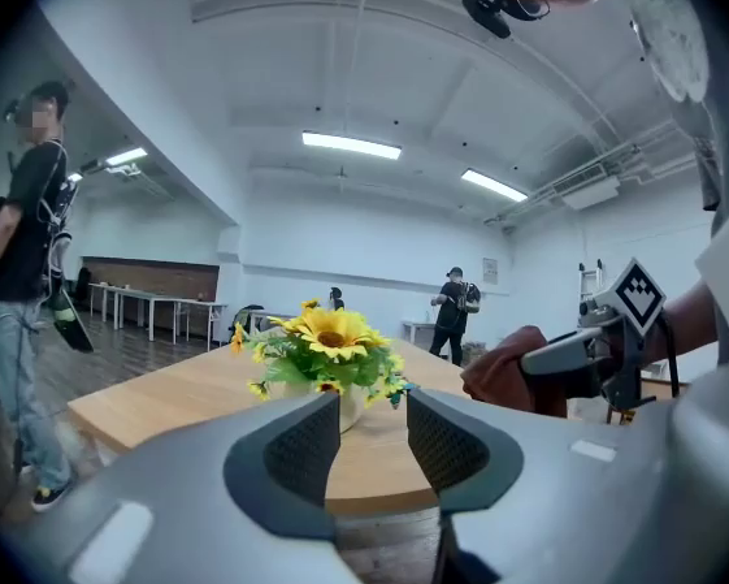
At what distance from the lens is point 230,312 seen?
299.0 cm

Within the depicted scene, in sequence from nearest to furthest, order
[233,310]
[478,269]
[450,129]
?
1. [450,129]
2. [233,310]
3. [478,269]

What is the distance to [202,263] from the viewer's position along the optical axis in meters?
3.01

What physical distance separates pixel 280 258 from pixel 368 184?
1.97 m

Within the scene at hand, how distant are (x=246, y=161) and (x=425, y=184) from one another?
3.16 meters

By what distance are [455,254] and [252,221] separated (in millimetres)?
3929

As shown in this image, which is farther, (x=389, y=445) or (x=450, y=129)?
(x=450, y=129)

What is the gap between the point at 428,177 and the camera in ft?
10.16

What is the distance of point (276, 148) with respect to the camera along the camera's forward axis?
2.63 meters

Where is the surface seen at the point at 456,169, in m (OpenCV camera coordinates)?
(1.513, -2.048, 2.764)

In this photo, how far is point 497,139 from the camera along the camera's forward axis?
2.10m

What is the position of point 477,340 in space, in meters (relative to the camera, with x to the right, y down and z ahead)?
(2.392, 1.020, 3.712)

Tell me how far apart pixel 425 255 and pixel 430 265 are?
0.22 metres

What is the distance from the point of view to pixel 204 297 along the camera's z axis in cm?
302.0

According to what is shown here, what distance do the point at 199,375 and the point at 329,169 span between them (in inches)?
137.35

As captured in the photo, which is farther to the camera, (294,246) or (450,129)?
(294,246)

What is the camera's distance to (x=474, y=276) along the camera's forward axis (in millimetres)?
3770

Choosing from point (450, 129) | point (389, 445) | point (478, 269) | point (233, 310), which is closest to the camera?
point (389, 445)

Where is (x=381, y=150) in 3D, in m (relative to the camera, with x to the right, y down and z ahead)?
(0.188, -1.706, 2.057)

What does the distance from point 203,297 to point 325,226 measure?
2.55 m

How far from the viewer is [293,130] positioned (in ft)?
7.43

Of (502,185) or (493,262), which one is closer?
(502,185)

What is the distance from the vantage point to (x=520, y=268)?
12.014 feet
